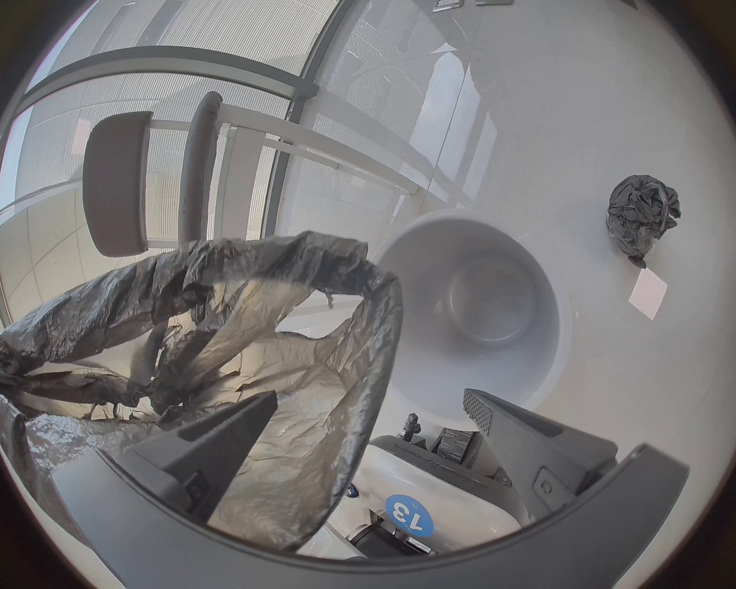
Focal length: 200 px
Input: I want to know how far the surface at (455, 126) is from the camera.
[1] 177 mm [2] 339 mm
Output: 2
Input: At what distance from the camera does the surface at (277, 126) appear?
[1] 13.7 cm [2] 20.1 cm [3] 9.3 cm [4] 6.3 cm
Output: 2
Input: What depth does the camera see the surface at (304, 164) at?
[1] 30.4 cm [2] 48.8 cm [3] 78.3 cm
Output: 3
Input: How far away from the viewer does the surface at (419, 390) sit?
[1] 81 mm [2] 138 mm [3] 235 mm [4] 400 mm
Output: 3
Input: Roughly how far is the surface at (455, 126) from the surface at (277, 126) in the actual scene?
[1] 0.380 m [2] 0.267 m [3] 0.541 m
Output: 1
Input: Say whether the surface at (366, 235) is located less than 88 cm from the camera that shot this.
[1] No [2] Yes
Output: 2
